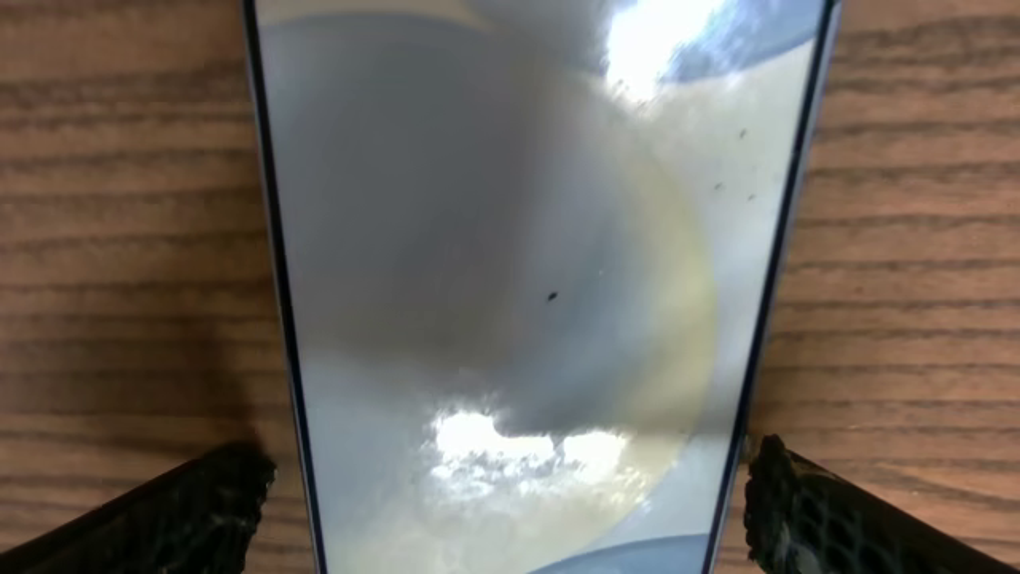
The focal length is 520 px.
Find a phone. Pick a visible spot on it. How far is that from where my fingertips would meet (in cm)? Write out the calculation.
Where the fingertips would meet: pixel (506, 471), depth ≈ 9.5 cm
Phone: pixel (533, 152), depth ≈ 7.2 cm
Ahead = object depth - fingertip depth = 7.2 - 9.5 = -2.3 cm
Right of the fingertips ≈ 0.4 cm
Down from the fingertips ≈ -5.3 cm
Distance = √(ahead² + right² + down²) = √((-2.3)² + 0.4² + (-5.3)²) = 5.8 cm
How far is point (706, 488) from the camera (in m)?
0.09
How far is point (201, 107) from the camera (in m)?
0.07
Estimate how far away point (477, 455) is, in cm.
8.9
